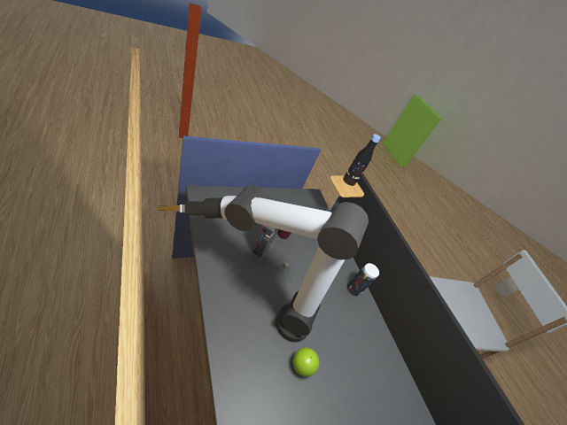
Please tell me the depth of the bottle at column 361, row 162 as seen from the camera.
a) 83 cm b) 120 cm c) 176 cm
b
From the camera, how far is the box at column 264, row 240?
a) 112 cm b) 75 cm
a
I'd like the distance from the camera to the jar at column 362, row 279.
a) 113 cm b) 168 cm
a
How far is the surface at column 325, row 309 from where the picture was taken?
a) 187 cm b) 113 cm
b
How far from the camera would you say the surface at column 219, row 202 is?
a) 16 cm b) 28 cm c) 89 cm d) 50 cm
c
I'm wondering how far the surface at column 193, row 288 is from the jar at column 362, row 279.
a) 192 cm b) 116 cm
b
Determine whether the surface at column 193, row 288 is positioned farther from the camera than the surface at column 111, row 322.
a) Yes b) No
a
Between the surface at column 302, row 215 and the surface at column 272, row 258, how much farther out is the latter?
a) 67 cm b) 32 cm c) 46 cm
c
